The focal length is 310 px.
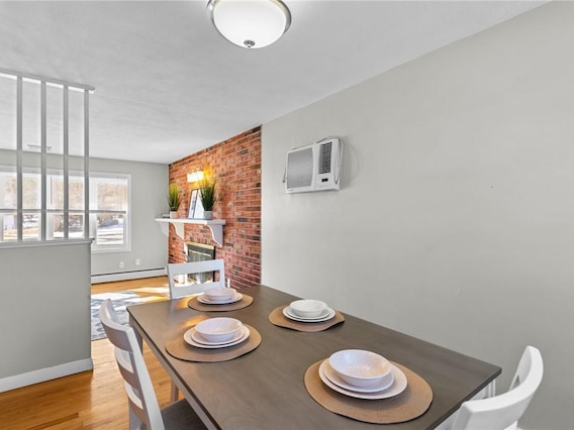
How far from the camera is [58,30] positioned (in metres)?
1.63

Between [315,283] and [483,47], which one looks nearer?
[483,47]

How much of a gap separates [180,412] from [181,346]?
0.28 meters

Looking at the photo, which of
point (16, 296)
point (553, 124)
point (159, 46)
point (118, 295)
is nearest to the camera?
point (553, 124)

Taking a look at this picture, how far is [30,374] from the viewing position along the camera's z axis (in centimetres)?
215

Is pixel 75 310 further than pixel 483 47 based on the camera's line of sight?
Yes

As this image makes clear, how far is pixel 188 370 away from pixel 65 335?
1921mm

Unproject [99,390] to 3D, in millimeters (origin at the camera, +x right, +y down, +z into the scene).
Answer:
(-1288, 1205, 2091)

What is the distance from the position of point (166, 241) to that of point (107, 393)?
160 inches

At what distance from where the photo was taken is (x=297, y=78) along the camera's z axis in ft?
7.20

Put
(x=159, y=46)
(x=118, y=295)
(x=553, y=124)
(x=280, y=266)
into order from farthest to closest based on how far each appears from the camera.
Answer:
(x=118, y=295), (x=280, y=266), (x=159, y=46), (x=553, y=124)

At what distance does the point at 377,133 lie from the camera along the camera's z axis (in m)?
2.15

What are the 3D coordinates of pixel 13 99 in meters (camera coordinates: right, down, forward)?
(-2.37, -1.01, 2.64)

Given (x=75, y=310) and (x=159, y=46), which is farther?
(x=75, y=310)

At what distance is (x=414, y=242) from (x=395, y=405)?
126 cm

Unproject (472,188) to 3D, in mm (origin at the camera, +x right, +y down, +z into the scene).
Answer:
(1006, -146, 1664)

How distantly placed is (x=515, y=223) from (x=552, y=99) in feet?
1.92

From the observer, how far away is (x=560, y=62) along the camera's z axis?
138 cm

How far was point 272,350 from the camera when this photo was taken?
1.12 m

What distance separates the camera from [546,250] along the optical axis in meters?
1.42

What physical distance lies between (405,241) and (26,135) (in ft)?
14.5

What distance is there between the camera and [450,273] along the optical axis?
1.76 m

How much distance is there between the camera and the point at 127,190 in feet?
17.9
